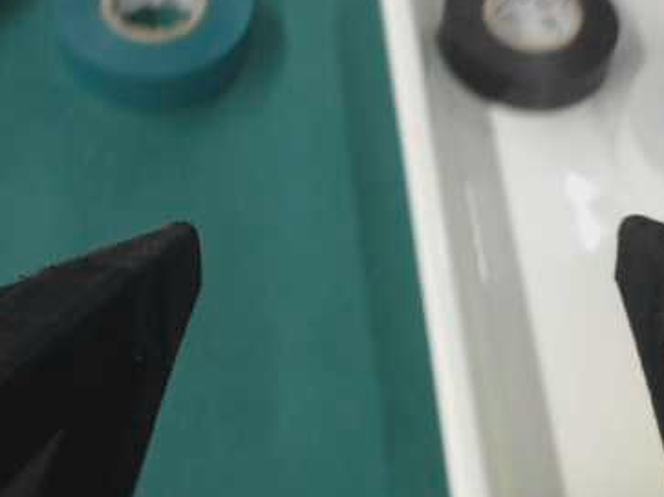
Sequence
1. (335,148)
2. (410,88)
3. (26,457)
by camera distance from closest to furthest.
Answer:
1. (26,457)
2. (410,88)
3. (335,148)

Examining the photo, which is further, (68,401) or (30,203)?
(30,203)

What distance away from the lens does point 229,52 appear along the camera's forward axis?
1.381ft

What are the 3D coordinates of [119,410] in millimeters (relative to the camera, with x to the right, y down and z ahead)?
(-23, 18, 134)

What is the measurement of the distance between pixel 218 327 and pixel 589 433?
0.121 m

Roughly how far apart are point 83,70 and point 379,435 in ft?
0.544

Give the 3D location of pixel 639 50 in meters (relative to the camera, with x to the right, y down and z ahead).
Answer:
(0.119, -0.077, 0.452)

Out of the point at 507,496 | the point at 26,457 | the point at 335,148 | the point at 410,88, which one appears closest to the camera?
the point at 26,457

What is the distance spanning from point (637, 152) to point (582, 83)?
3.7 cm

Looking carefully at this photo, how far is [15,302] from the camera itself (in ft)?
0.392

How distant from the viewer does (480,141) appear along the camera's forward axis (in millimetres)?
423

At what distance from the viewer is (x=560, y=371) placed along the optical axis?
37.5cm

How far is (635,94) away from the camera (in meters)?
0.413

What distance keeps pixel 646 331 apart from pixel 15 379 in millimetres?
74

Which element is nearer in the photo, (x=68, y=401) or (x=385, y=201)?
(x=68, y=401)

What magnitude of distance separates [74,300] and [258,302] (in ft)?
0.869

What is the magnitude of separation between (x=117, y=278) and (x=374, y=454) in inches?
9.45

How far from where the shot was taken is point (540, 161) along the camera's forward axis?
1.377ft

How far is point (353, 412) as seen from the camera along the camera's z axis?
36.6cm

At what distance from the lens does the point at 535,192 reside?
1.353ft

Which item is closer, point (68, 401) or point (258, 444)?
point (68, 401)

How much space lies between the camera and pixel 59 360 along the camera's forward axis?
11.3cm

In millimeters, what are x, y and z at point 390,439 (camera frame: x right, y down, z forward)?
(18, 58, 361)
